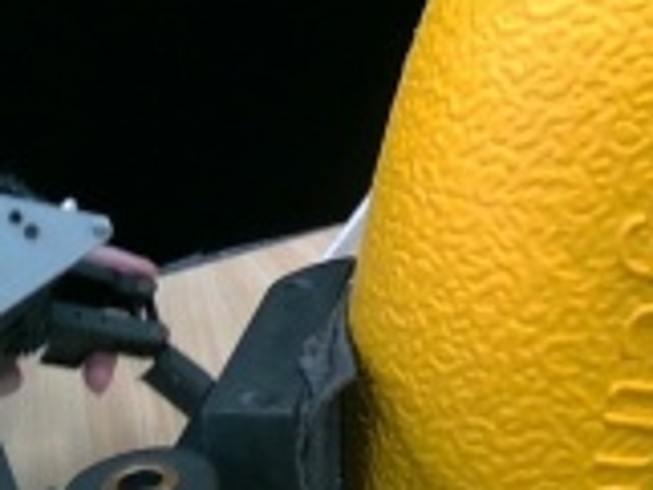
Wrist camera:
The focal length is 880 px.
[request] depth of the point at [436, 253]
I need it in meters. Tell me briefly.
[reply] 0.074 meters or so.
[request] How distant is the point at [436, 253] from the point at [480, 366] (meters)? Tell me briefly.
[reply] ~0.010 meters
[request] Is distance camera to the point at [257, 176] smaller than 2 meters?
[reply] yes
[request] What depth would a depth sensor at the camera report for the point at [484, 123] (meters)? Tell me briefly.
[reply] That's 0.069 meters.
[request] How far apart, point to point, are the point at [598, 192] and the point at [594, 435] (meters)? Tell me briefly.
[reply] 0.020 meters
[request] Depth to the point at [598, 192], please. I need it in meters. Tell me briefly.
[reply] Roughly 0.066 meters from the viewpoint.
